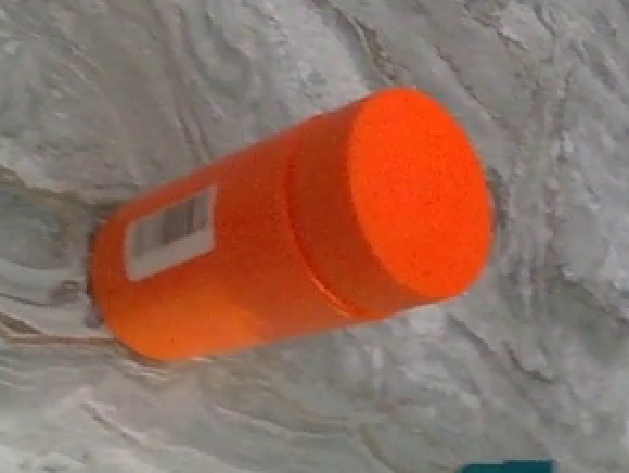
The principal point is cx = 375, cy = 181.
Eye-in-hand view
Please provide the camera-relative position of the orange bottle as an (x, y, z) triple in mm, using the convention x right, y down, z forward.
(-20, 10, 192)
